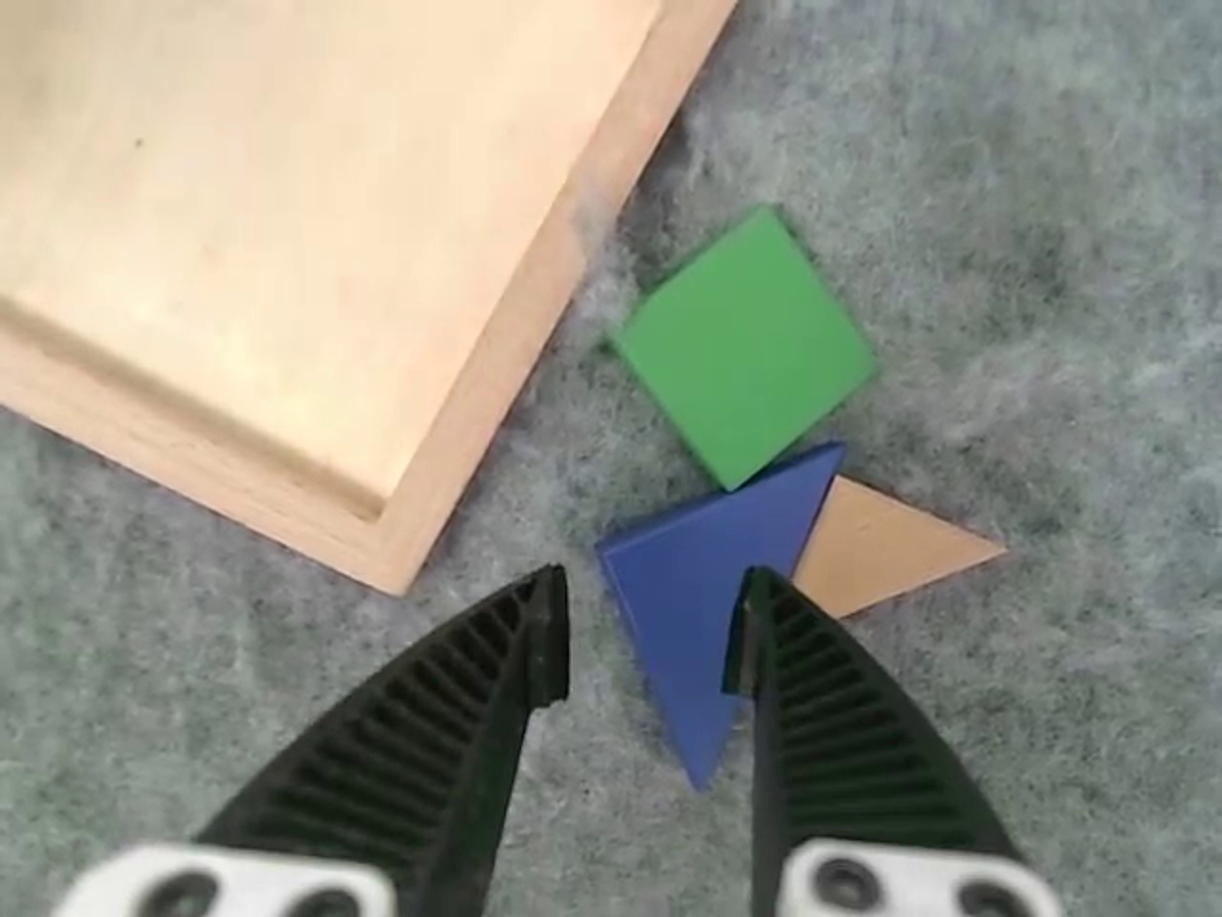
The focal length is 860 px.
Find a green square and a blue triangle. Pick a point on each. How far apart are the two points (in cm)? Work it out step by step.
Green square: at (745, 348), depth ≈ 15.1 cm
Blue triangle: at (676, 568), depth ≈ 15.3 cm
Difference in the image plane ≈ 4.1 cm
Depth difference = 15.3 - 15.1 = 0.2 cm
Total distance = √(difference in the image plane² + depth difference²) = √(4.1² + 0.2²) = 4.1 cm
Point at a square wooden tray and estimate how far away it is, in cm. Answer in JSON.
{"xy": [302, 224], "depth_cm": 14.7}
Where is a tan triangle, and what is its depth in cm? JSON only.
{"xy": [875, 549], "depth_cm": 15.6}
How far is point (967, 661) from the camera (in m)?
0.169
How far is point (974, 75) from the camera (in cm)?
15.4
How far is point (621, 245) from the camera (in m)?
0.150
